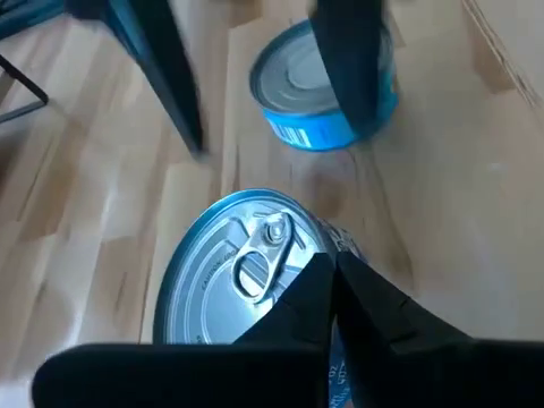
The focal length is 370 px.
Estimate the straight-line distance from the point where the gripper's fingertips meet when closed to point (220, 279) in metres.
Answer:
0.05

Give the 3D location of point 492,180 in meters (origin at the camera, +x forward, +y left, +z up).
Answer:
(0.166, -0.105, 0.011)

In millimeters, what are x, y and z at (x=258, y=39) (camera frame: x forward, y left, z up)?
(307, 10, 137)

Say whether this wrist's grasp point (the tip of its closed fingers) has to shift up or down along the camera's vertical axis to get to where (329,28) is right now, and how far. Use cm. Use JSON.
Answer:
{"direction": "up", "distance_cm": 8.6}

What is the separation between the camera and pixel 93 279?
0.772ft

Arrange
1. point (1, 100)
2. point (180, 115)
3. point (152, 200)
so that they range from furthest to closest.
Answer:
point (1, 100), point (152, 200), point (180, 115)

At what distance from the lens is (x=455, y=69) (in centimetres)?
21.0

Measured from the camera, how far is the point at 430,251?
16.1 centimetres

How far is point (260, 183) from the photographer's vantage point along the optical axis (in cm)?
22.3

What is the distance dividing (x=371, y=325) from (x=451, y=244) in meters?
0.11

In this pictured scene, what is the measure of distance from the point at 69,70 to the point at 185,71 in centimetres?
37.1

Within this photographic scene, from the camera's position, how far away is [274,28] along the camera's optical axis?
30.6 centimetres

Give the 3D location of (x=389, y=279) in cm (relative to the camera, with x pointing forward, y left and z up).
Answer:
(16.2, -5.3, -3.4)

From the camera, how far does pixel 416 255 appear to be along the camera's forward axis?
6.40 inches

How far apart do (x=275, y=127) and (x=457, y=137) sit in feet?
0.33

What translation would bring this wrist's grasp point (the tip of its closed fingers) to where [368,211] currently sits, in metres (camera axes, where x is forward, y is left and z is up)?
(0.076, -0.030, 0.016)

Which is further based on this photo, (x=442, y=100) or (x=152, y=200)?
(x=152, y=200)

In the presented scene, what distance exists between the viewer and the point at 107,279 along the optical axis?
230mm

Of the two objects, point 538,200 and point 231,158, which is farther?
point 231,158

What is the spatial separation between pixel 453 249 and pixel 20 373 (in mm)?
244

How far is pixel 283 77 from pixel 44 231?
20.7cm

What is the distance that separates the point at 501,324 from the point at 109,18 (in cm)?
18.8

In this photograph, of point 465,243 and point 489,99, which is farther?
point 489,99

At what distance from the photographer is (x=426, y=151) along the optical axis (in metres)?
0.19

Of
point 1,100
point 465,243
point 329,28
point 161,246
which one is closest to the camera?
point 329,28

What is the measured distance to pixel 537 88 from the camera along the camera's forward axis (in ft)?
0.60

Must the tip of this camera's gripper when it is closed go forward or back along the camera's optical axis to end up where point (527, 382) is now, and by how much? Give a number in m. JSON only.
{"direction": "back", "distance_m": 0.074}
